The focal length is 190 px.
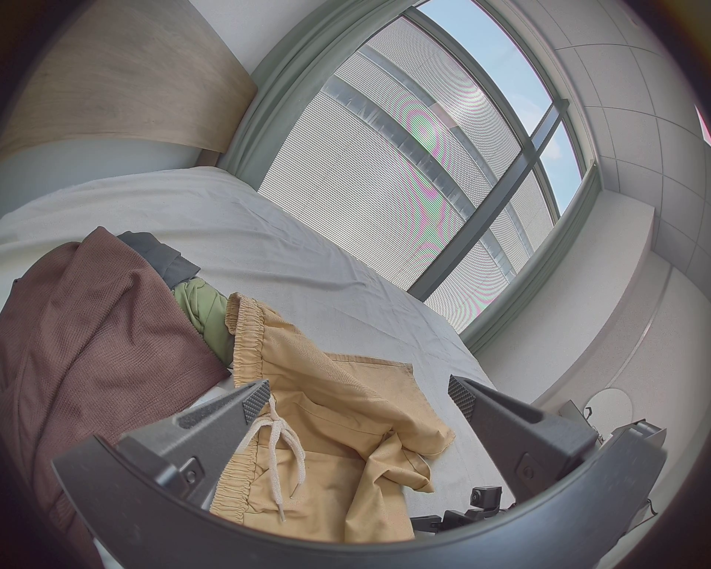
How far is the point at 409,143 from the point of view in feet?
3.267

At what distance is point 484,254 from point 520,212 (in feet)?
1.710

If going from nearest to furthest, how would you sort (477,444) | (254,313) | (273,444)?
(273,444), (254,313), (477,444)

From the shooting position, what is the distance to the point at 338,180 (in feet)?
3.424

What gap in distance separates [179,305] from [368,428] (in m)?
0.285

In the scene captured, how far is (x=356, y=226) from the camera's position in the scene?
3.949 feet

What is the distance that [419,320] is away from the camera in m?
0.961

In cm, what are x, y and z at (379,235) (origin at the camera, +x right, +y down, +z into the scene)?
(15.8, -33.5, 126.2)

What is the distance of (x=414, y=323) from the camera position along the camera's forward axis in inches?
34.13

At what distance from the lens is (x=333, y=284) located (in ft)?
2.013

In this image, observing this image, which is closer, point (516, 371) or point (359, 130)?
point (359, 130)

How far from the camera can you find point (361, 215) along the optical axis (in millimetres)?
1171

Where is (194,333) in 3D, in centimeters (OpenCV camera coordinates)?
(-18.5, 5.6, 17.7)

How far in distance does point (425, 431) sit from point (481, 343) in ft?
6.320

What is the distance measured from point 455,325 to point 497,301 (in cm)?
46.6

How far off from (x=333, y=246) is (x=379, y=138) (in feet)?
2.314

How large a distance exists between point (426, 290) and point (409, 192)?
0.729m

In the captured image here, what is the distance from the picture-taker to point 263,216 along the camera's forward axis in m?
0.699

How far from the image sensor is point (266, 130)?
0.736m

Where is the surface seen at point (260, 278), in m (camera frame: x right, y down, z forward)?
(-0.207, -0.015, 0.395)

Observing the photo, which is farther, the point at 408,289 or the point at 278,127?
the point at 408,289

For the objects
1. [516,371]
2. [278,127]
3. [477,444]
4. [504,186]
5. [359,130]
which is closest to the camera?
[477,444]
